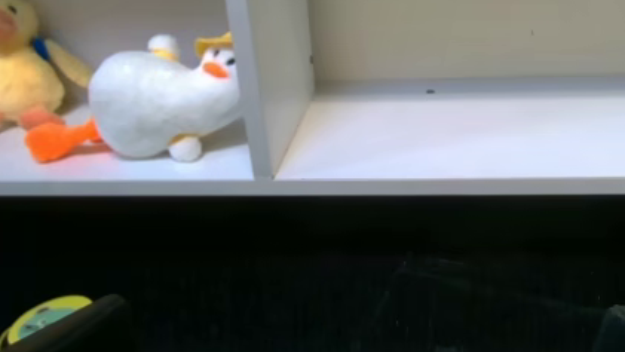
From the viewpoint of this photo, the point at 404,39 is 47.1 centimeters away.
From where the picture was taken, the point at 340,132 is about 39.8 centimeters away.
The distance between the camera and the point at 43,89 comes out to 46.9 centimeters.
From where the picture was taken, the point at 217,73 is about 36.6 centimeters away.
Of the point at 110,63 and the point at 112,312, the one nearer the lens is the point at 112,312.
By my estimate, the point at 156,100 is 36.5 centimeters from the camera.
